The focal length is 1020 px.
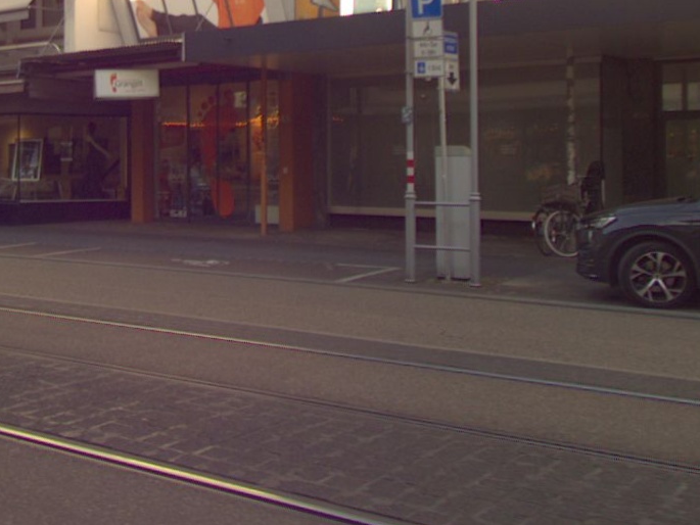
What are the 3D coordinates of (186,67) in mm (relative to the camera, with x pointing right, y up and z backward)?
(-2941, 3457, -18484)

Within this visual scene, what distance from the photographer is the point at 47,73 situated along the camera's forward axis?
19.7m

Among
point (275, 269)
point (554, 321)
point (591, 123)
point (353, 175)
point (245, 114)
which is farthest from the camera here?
point (245, 114)

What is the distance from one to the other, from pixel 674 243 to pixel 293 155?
403 inches

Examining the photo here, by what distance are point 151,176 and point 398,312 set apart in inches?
524

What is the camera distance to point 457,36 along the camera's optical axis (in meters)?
13.8

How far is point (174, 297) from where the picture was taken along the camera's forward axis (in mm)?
11678

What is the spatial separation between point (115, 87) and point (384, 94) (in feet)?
17.6

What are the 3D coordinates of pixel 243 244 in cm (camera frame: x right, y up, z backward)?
(-194, 29, -1887)

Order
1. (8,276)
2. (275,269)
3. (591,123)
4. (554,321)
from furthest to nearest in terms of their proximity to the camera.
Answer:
1. (591,123)
2. (275,269)
3. (8,276)
4. (554,321)

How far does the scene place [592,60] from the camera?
738 inches

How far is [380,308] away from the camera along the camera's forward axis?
11183 millimetres

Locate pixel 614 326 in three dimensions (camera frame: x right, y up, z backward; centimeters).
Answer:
(240, -54, -1063)

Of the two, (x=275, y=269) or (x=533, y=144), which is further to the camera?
(x=533, y=144)

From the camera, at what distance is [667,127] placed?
1958 cm

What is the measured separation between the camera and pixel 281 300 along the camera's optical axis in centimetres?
1155

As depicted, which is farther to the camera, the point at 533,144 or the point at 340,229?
the point at 340,229

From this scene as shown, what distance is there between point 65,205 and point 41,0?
555 centimetres

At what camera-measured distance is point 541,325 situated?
34.3ft

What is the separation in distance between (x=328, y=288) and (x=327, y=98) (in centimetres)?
895

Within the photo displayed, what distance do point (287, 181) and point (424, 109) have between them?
118 inches

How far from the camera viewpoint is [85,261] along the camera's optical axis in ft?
52.4
